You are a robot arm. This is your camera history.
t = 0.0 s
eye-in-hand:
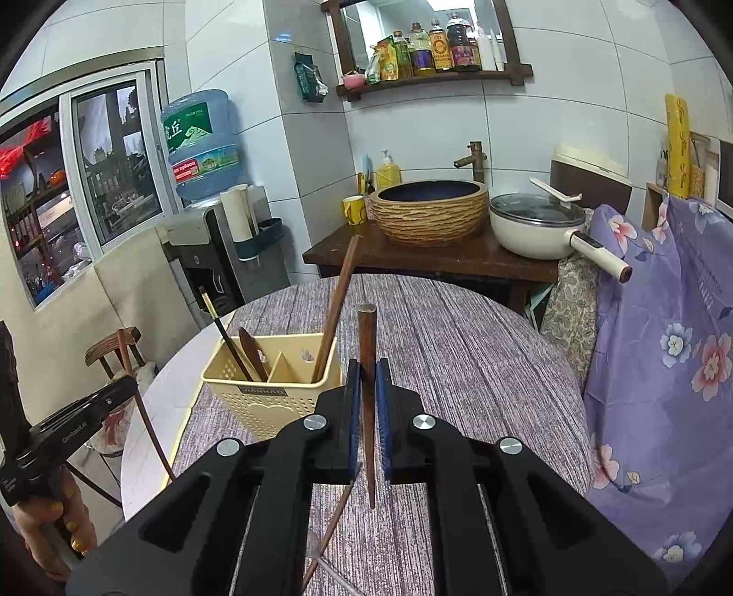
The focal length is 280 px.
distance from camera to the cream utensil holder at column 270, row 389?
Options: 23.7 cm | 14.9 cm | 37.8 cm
23.7 cm
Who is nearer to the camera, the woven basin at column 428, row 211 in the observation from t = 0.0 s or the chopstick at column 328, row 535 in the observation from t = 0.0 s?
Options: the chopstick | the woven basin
the chopstick
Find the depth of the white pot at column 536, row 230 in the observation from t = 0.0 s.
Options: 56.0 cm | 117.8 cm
56.0 cm
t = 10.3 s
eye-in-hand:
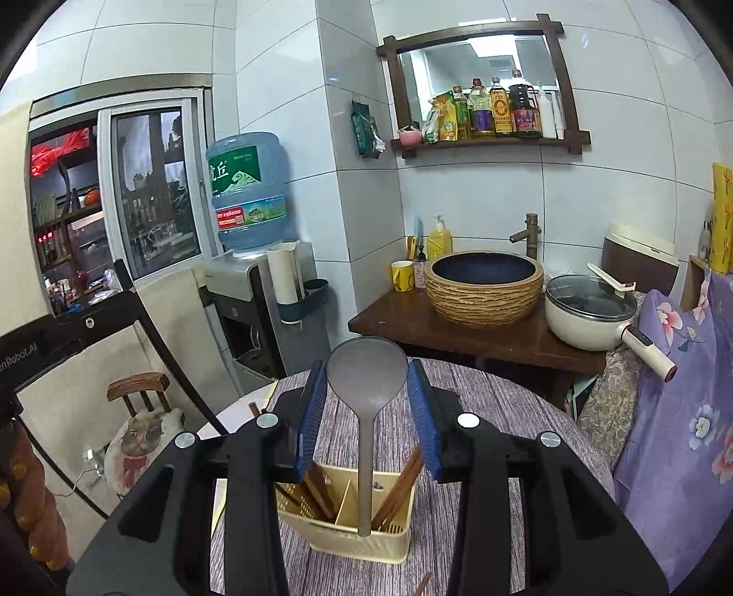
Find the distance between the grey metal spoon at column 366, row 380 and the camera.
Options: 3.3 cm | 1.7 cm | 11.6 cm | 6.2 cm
11.6 cm
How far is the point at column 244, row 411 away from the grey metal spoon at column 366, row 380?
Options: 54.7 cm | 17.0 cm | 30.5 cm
54.7 cm
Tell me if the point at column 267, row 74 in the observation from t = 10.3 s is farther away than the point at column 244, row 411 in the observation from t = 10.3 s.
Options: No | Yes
Yes
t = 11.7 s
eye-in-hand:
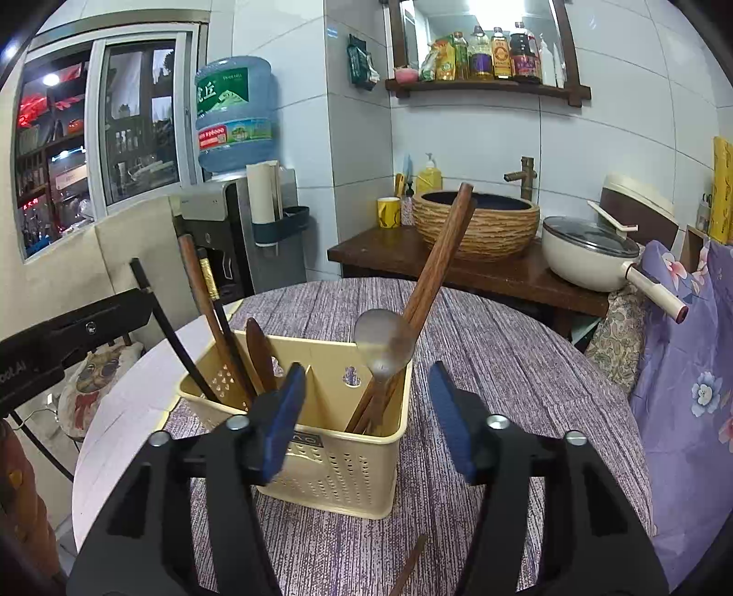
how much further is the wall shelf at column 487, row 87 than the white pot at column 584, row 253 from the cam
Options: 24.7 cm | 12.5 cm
24.7 cm
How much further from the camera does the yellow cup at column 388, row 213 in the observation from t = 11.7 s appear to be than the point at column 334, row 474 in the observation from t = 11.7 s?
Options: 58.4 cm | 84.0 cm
84.0 cm
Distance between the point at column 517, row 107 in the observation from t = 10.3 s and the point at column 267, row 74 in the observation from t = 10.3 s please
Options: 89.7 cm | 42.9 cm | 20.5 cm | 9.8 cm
89.7 cm
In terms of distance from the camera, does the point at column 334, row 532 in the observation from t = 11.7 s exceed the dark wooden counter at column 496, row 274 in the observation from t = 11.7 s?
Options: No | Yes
No
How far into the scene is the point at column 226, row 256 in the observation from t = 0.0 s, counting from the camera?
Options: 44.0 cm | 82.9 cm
82.9 cm
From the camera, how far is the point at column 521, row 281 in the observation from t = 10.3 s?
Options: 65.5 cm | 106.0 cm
65.5 cm
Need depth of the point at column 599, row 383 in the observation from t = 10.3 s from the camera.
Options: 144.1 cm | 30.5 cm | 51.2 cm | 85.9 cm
51.2 cm
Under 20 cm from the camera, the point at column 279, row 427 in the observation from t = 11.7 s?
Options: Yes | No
Yes
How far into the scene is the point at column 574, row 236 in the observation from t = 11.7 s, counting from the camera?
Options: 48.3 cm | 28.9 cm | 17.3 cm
48.3 cm
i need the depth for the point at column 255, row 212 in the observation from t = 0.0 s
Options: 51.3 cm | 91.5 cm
91.5 cm
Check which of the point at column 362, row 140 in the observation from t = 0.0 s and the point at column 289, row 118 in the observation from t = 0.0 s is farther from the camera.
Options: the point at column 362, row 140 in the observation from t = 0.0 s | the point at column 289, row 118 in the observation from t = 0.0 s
the point at column 362, row 140 in the observation from t = 0.0 s
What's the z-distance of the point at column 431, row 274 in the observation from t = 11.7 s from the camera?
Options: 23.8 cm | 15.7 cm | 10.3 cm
15.7 cm
